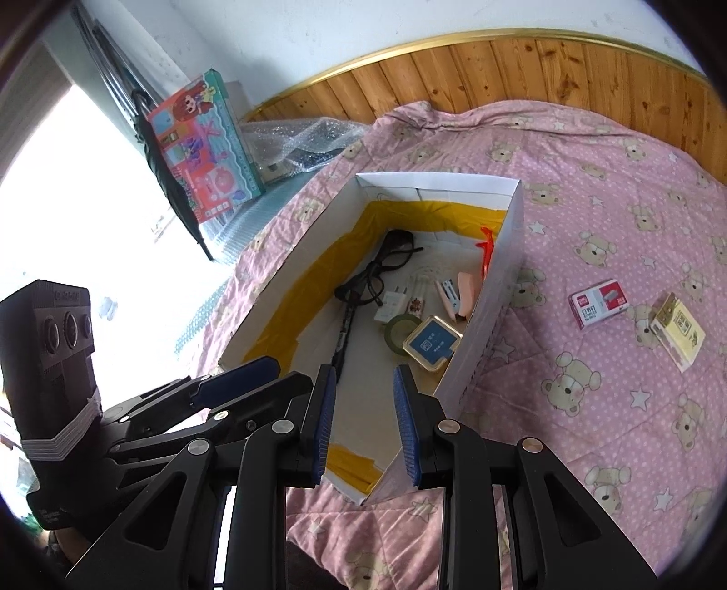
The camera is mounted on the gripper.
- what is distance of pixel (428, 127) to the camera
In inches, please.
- around 21.6 in
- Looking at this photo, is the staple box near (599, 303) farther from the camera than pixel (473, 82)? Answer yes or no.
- no
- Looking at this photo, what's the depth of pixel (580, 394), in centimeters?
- around 20.2 cm
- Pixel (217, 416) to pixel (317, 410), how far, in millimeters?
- around 49 mm
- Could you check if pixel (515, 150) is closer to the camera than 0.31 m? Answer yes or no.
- no
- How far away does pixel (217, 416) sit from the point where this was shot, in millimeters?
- around 99 mm
